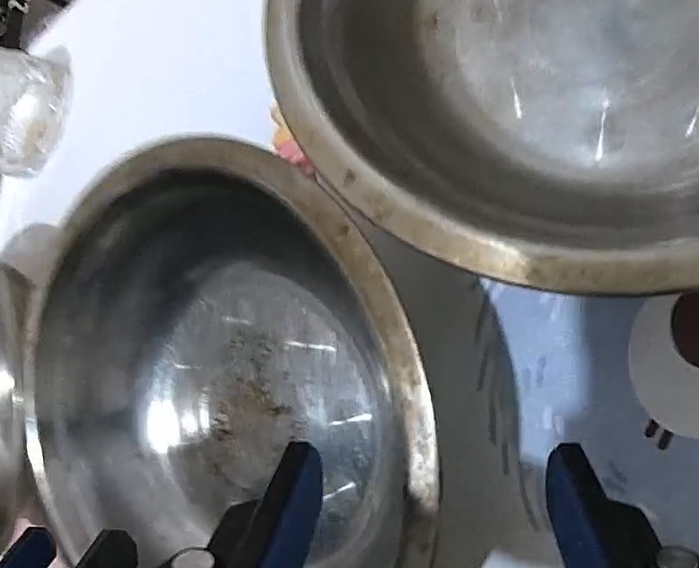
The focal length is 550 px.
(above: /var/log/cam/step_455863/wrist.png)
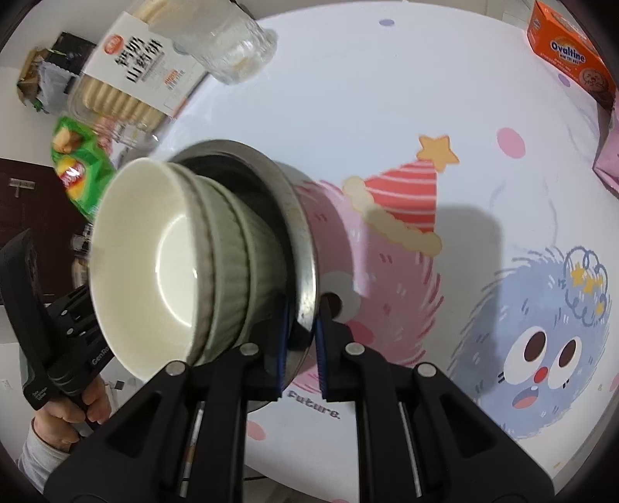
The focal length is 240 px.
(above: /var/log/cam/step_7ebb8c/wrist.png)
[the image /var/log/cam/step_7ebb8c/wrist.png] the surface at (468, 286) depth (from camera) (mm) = 119
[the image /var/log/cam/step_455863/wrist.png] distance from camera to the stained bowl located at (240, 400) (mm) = 205
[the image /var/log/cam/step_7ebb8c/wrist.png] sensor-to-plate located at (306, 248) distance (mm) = 106
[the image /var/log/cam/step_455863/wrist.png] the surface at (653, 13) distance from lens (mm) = 142
